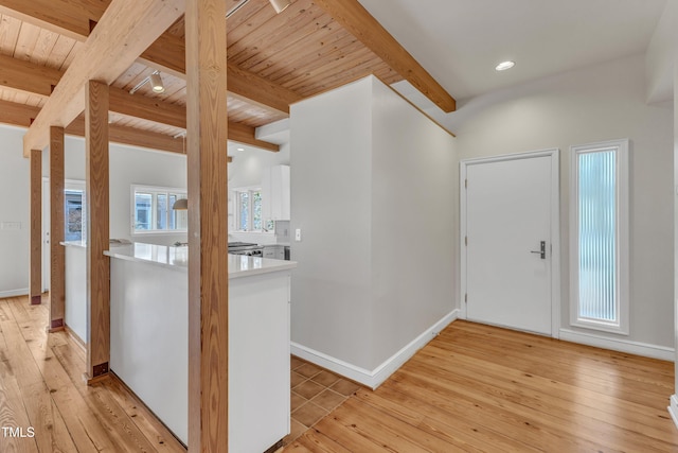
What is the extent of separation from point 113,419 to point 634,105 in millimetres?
5016

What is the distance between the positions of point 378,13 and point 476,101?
1.99 meters

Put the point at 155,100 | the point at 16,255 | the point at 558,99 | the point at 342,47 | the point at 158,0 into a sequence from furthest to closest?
the point at 16,255 > the point at 155,100 > the point at 558,99 > the point at 342,47 > the point at 158,0

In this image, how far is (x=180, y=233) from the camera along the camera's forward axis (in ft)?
22.8

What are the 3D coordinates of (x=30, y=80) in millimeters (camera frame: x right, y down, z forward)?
(-3117, -1476, 3029)

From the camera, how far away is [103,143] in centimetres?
250

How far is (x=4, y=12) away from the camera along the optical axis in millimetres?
1981

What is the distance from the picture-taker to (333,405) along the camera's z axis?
2109 millimetres

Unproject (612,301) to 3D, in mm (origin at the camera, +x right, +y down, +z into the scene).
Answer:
(2763, 759, 3027)

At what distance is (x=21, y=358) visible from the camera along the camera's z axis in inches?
109

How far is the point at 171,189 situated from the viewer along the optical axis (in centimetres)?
670

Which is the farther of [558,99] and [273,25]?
[558,99]

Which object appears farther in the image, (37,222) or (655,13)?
(37,222)

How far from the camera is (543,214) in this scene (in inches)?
133

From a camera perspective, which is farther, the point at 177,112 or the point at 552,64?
the point at 177,112

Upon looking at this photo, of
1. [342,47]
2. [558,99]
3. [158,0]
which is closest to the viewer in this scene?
[158,0]

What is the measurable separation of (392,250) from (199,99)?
1.86 meters

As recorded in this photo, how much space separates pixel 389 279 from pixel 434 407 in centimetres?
97

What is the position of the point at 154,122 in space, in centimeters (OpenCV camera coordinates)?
(-264, -148, 429)

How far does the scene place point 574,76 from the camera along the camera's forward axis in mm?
3174

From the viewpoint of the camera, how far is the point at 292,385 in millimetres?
2357

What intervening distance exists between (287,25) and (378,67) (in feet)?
3.50

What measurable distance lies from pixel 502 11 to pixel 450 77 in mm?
1057
